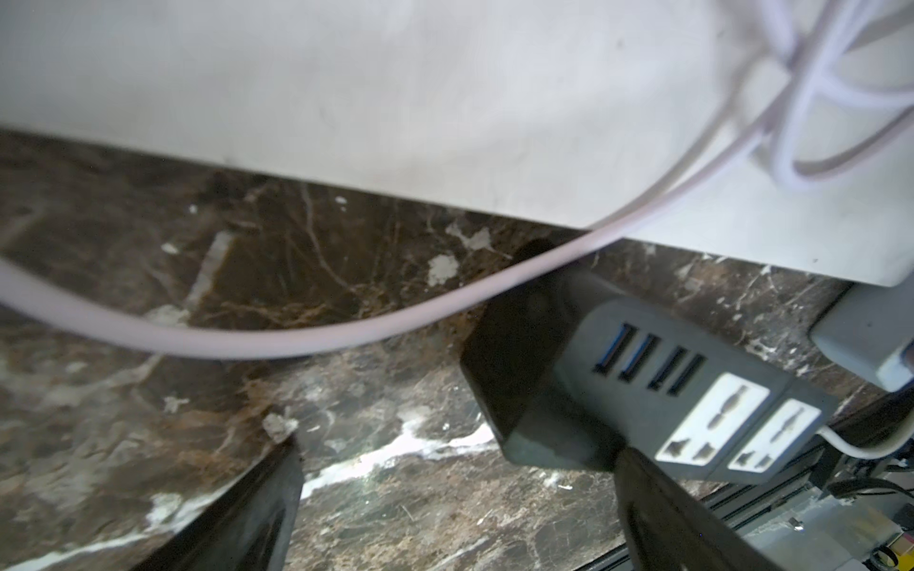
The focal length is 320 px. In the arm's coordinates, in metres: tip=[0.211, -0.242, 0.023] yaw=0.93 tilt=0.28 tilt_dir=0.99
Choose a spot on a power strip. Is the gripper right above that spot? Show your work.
Power strip: at (591, 373)
Where the gripper would land: (439, 419)
Gap right in the picture ≈ 0.029 m
Gap up in the picture ≈ 0.038 m
Picture right, in the arm's axes = (cos(yaw), sin(yaw)) = (cos(0.93), sin(0.93)) = (0.598, 0.802)
Picture up, in the arm's axes = (-sin(yaw), cos(yaw)) = (-0.802, 0.598)
Move = gap right · picture right + gap up · picture up = 0.029 · (0.598, 0.802) + 0.038 · (-0.802, 0.598) = (-0.013, 0.046) m
Target = tip + move = (0.211, -0.242) + (-0.013, 0.046) = (0.198, -0.196) m
Distance to move = √((-0.013)² + 0.046²) = 0.048 m
Lined up (within 0.02 m)? 0.048 ≥ 0.02, so no
